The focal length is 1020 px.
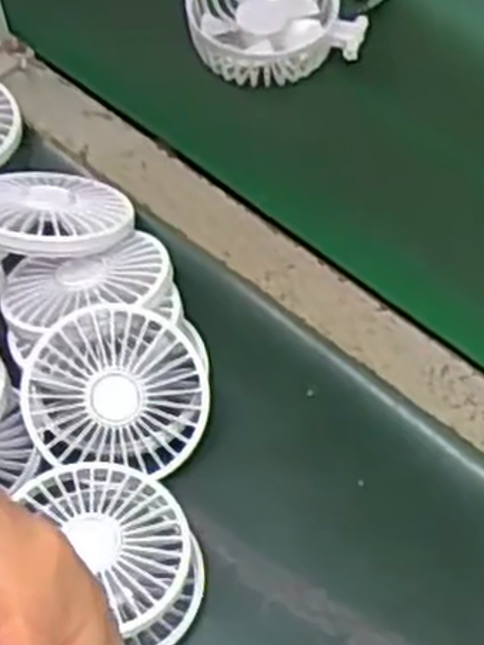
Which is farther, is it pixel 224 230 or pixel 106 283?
pixel 224 230

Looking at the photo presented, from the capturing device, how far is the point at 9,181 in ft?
1.92

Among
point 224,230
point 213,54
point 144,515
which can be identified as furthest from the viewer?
point 213,54

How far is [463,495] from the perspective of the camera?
0.49 metres

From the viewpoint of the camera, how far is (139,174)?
0.61 m

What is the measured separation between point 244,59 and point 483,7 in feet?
0.56

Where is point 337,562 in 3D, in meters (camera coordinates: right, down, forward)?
(0.046, 0.116, 0.484)

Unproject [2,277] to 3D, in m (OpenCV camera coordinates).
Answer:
(-0.124, -0.022, 0.548)

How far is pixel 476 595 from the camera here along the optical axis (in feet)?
1.52

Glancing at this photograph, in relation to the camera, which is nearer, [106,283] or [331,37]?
[106,283]

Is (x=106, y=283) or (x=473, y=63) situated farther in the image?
(x=473, y=63)

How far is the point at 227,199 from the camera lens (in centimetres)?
60.2

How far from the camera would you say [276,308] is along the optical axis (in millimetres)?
553

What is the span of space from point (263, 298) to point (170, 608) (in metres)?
0.18

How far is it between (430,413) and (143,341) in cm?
15.0

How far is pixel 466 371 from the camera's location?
530 mm

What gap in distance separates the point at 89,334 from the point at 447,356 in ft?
0.60

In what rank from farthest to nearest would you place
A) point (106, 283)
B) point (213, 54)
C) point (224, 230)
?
point (213, 54)
point (224, 230)
point (106, 283)

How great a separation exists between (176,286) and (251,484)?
11.3 centimetres

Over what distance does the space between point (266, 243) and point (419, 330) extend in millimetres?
99

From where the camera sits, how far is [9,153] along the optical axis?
61.4cm

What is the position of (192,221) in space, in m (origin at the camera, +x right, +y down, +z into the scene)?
(-0.028, -0.055, 0.591)

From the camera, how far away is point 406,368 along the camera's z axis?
53.0 centimetres
